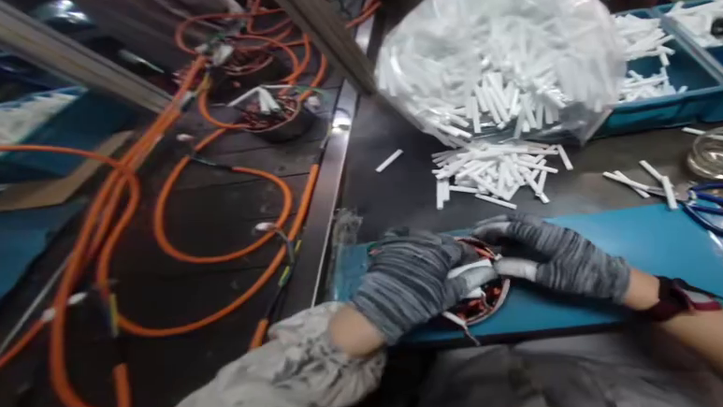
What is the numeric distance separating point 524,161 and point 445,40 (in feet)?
0.767

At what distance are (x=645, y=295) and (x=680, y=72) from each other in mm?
468

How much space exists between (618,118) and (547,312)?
352 millimetres

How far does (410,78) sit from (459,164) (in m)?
0.159

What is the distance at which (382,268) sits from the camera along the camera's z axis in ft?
0.899

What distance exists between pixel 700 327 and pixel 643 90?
0.406 metres

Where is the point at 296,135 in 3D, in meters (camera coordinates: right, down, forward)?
(-0.123, -0.186, 0.676)

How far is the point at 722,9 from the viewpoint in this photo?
0.790ft

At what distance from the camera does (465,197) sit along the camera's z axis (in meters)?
0.419

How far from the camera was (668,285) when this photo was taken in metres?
0.186

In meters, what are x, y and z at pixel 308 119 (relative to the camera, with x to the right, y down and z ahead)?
(-0.104, -0.233, 0.680)

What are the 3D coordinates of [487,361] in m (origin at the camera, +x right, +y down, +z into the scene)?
(0.156, 0.268, 0.377)

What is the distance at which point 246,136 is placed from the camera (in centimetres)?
75.5

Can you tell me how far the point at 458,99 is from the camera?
1.165ft

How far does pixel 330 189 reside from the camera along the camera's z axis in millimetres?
561

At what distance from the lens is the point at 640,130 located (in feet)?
1.032

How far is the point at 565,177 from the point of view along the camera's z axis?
35.2 cm
